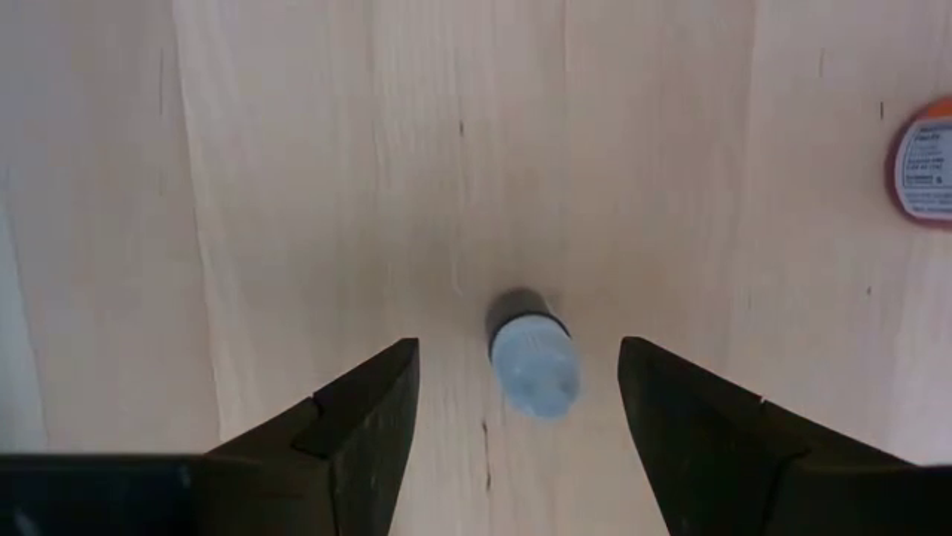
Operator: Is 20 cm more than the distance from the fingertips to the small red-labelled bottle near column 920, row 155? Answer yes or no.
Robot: yes
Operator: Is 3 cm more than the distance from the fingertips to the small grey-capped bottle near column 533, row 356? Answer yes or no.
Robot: yes
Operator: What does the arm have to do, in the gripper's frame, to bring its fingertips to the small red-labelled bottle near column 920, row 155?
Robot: 9.7 cm right, 4.2 cm up, 2.3 cm forward
